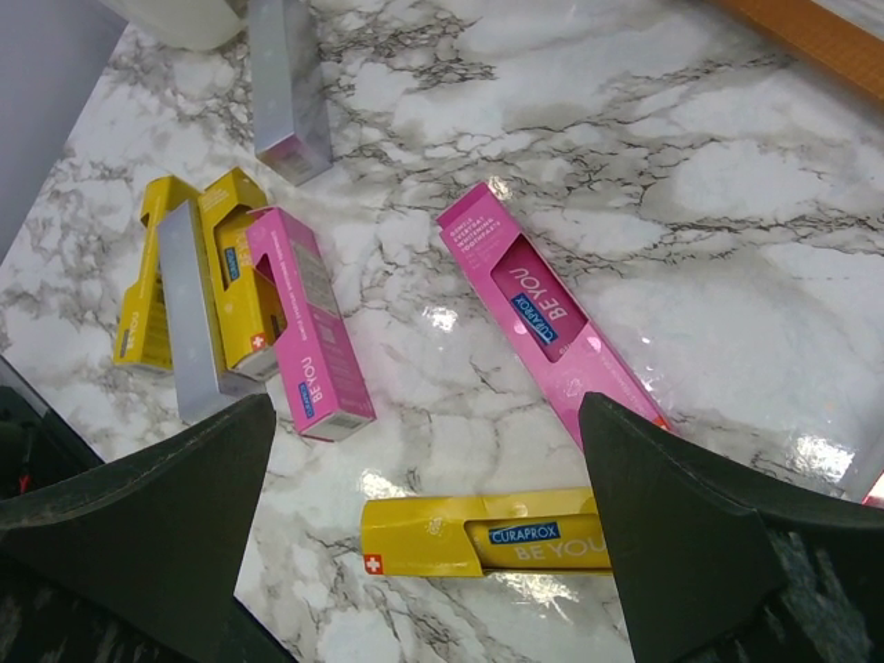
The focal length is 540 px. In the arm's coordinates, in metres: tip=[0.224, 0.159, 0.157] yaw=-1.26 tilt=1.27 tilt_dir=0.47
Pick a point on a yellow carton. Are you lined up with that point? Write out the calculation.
Yellow carton: at (142, 348)
Spot straight below the gripper: (566, 463)
Gap right in the picture ≈ -0.297 m
Gap up in the picture ≈ 0.099 m
Picture right, in the arm's axes = (cos(yaw), sin(yaw)) = (cos(-1.26), sin(-1.26)) = (0.306, -0.952)
Picture up, in the arm's axes = (-sin(yaw), cos(yaw)) = (0.952, 0.306)
Move = gap right · picture right + gap up · picture up = -0.297 · (0.306, -0.952) + 0.099 · (0.952, 0.306) = (0.003, 0.313) m
Target = tip + move = (0.224, 0.159) + (0.003, 0.313) = (0.227, 0.472) m
Length of the move = √(0.003² + 0.313²) = 0.313 m
Lined up (within 0.02 m)? 0.313 ≥ 0.02, so no
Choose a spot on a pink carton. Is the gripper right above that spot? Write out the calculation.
Pink carton: at (323, 383)
Spot straight below the gripper: (566, 463)
Gap right in the picture ≈ -0.123 m
Gap up in the picture ≈ 0.049 m
Picture right, in the arm's axes = (cos(yaw), sin(yaw)) = (cos(-1.26), sin(-1.26)) = (0.306, -0.952)
Picture up, in the arm's axes = (-sin(yaw), cos(yaw)) = (0.952, 0.306)
Move = gap right · picture right + gap up · picture up = -0.123 · (0.306, -0.952) + 0.049 · (0.952, 0.306) = (0.009, 0.132) m
Target = tip + move = (0.224, 0.159) + (0.009, 0.132) = (0.233, 0.291) m
Length of the move = √(0.009² + 0.132²) = 0.132 m
Lined up (within 0.02 m)? 0.132 ≥ 0.02, so no
